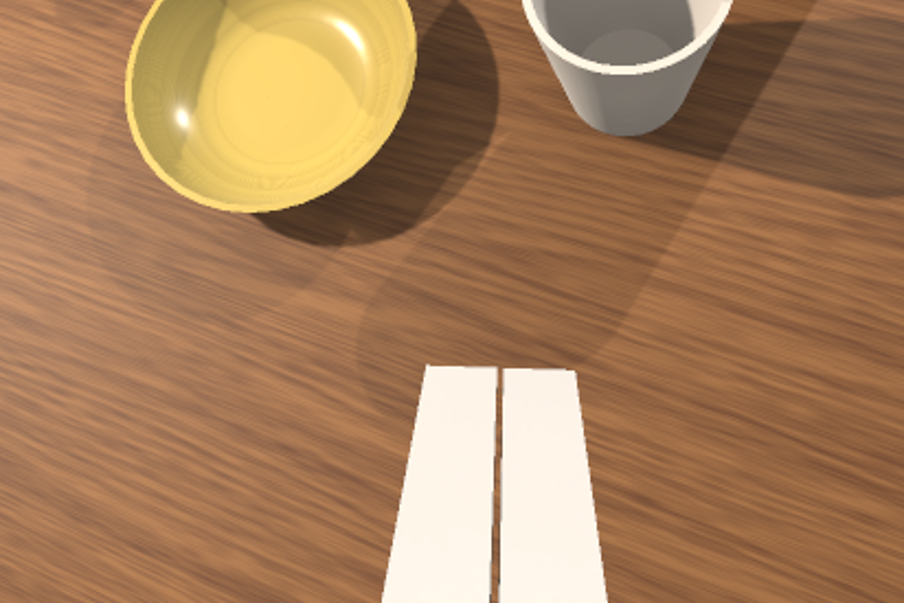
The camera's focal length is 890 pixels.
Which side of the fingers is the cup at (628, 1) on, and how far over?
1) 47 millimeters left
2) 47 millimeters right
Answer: 2
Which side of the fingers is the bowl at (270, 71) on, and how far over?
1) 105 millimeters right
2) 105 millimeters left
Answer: 2
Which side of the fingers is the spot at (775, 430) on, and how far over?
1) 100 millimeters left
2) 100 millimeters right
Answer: 2
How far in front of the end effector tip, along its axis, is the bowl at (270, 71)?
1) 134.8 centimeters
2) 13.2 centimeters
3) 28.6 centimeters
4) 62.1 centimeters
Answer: 3
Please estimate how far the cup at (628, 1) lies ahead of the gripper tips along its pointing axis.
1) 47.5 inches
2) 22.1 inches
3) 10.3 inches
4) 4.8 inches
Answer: 3
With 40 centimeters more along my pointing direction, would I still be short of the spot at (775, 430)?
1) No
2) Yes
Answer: 1
